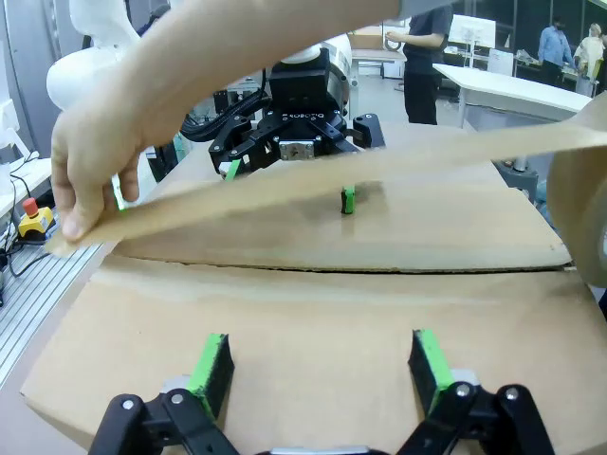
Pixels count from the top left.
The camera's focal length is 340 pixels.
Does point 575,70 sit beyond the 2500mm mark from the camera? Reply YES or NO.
YES.
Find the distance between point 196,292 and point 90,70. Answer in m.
Just about 0.565m.
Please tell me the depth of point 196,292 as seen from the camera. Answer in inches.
I'd say 7.0in.
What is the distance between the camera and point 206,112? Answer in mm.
It's roughly 2198mm from the lens.
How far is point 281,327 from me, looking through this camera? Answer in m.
Somewhere near 0.152m.
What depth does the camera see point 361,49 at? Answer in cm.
I'd estimate 175.9cm.
